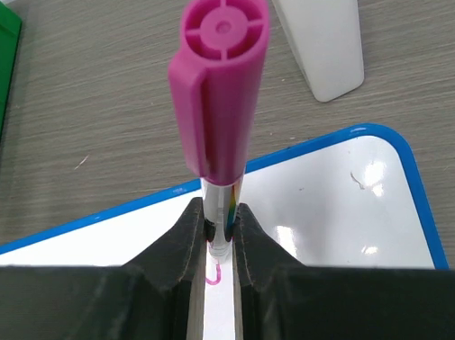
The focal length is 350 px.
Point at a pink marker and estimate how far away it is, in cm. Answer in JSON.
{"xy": [216, 68], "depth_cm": 5.0}
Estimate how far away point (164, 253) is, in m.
0.09
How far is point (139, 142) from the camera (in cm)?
39.7
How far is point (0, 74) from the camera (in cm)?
51.5
